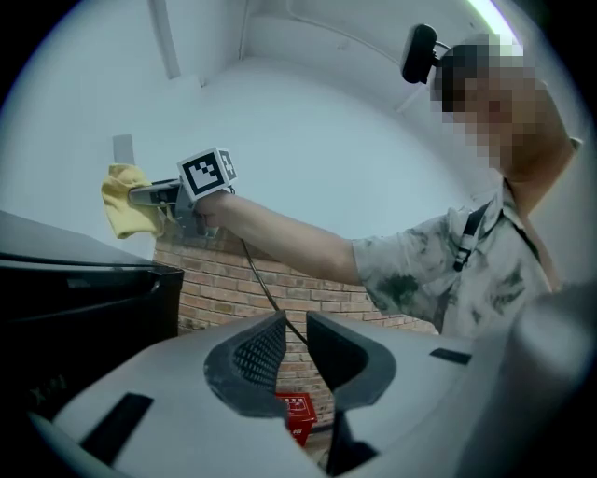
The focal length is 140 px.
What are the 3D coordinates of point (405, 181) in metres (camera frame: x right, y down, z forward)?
(0.781, -0.431, 0.840)

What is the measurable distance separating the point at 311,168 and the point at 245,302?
0.728m

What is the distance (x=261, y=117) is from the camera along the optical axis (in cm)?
62.4

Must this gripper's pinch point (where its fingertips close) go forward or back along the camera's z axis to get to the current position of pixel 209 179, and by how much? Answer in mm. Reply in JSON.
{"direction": "forward", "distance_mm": 75}

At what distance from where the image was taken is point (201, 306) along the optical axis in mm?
564

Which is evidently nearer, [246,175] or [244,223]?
[244,223]

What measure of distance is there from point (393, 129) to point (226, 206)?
5.086 feet

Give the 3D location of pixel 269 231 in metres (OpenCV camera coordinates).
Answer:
(-0.052, -0.015, 0.243)

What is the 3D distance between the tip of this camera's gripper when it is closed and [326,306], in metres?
0.695

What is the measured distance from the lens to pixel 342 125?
0.761 m

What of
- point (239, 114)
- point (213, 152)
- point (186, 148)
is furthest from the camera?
point (239, 114)

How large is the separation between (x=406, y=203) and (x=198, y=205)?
43.51 inches

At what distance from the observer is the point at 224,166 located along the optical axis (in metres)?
0.190

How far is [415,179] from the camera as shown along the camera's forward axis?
887mm

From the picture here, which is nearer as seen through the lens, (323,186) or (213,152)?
(213,152)

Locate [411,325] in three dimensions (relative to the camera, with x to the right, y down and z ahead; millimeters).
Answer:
(913, 686, 847)

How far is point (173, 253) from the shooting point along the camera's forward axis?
567mm

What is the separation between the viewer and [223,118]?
56.6cm

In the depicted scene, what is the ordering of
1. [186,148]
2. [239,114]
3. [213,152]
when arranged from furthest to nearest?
[239,114], [186,148], [213,152]

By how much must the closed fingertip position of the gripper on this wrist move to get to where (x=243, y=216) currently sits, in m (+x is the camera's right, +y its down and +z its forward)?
(-0.105, -0.097, 0.130)

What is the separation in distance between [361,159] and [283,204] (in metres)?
0.592

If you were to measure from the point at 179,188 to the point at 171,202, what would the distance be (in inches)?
1.48

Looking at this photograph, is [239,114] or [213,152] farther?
[239,114]

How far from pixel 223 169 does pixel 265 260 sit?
1.745ft

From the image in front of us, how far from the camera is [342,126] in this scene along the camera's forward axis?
0.759 meters

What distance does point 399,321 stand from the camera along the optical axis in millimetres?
821

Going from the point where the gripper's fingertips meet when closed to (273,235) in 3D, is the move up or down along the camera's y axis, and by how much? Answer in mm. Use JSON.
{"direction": "up", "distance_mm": 62}
